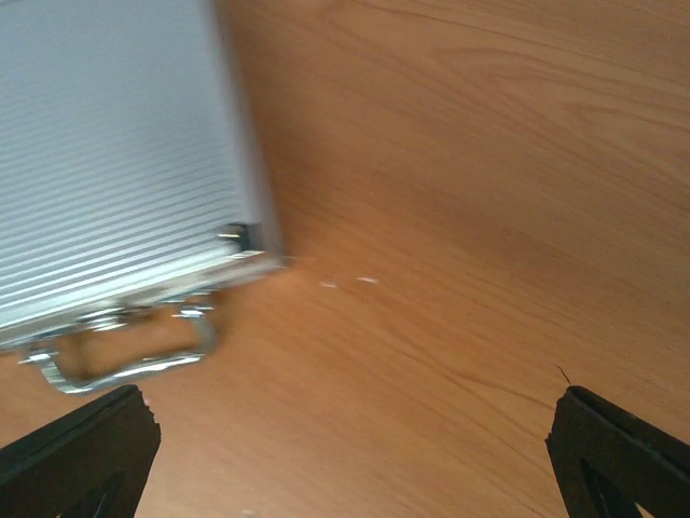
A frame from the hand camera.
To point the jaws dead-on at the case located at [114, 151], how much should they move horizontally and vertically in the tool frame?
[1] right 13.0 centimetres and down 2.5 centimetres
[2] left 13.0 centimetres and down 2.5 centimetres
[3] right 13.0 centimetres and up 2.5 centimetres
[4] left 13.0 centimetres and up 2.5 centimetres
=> 4
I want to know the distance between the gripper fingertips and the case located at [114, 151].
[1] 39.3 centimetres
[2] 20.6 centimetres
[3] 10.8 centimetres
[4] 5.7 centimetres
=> 2
